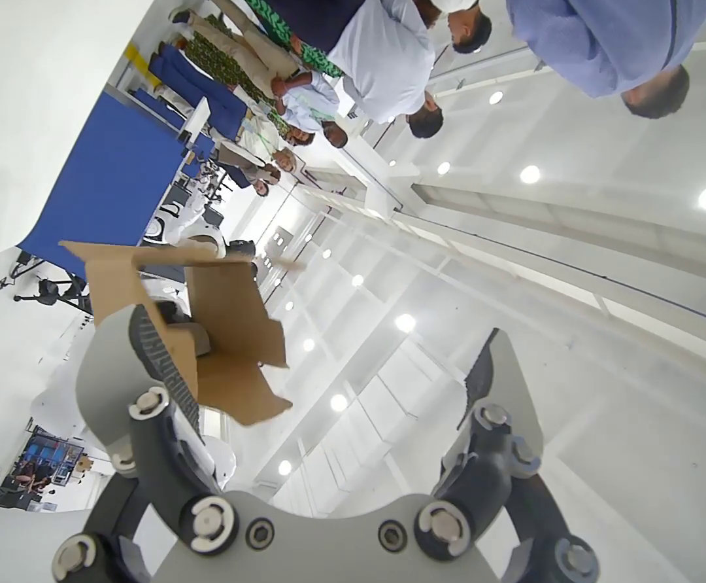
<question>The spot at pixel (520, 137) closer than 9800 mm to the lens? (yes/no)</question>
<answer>yes</answer>
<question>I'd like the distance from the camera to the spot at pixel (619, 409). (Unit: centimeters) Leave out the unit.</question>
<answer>344.4</answer>
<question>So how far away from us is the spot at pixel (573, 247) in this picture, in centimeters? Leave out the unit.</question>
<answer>422.7</answer>
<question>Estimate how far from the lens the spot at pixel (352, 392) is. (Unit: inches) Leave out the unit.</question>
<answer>238.4</answer>
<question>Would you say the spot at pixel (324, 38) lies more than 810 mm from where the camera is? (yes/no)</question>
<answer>yes</answer>
